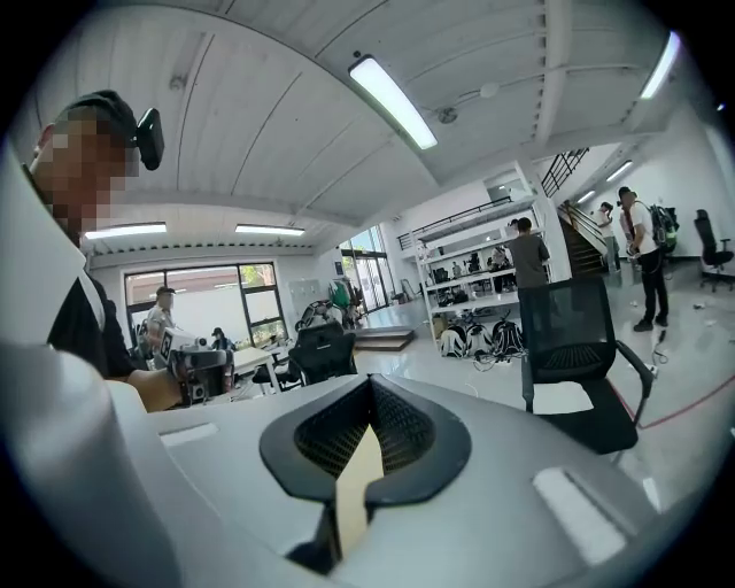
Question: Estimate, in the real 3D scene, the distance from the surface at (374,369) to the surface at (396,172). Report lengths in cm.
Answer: ~312.1 cm

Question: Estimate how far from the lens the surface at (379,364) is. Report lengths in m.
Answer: ~2.742 m

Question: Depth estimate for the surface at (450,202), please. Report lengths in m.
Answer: ~7.016 m

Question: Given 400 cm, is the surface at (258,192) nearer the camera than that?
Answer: yes

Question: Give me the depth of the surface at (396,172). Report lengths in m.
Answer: ~2.389 m

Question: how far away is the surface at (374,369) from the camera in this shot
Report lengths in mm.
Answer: ~2621 mm

